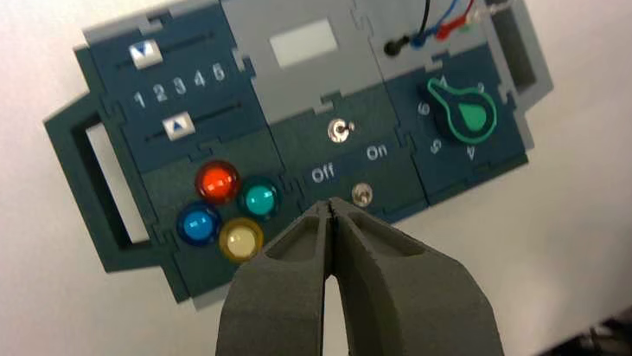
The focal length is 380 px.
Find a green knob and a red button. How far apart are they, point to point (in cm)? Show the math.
Green knob: at (466, 106), depth ≈ 28.9 cm
Red button: at (217, 178), depth ≈ 27.1 cm
Difference in the image plane ≈ 19.6 cm
Depth difference = 28.9 - 27.1 = 1.8 cm
Straight-line distance = sqrt(difference in the image plane^2 + depth difference^2) = sqrt(19.6^2 + 1.8^2) = 19.7 cm
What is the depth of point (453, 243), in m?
0.398
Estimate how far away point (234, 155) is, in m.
0.282
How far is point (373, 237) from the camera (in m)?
0.101
